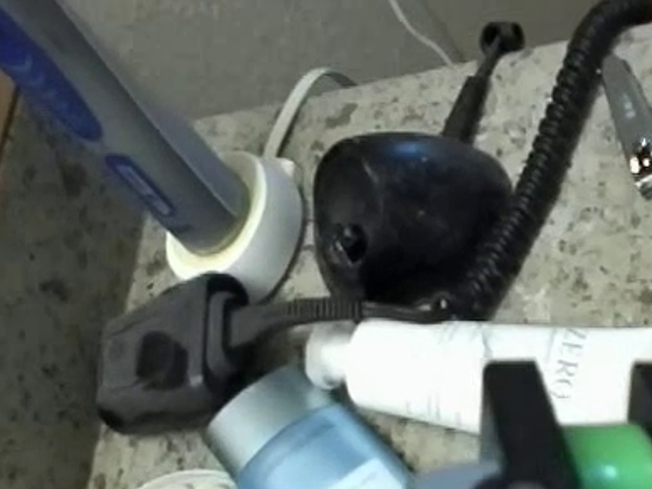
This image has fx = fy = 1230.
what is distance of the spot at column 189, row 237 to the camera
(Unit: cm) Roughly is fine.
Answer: 42 cm.
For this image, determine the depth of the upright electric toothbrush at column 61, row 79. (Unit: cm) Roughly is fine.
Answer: 36 cm.
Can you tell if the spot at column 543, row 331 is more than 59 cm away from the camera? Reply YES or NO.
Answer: NO.
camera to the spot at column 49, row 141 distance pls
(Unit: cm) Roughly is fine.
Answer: 45 cm.
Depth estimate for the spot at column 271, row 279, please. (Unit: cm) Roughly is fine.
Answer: 44 cm.
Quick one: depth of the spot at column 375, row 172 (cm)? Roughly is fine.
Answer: 40 cm.
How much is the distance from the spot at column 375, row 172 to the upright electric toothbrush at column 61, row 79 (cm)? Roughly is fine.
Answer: 10 cm.
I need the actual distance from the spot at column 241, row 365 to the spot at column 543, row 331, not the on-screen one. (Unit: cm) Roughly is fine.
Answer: 10 cm.
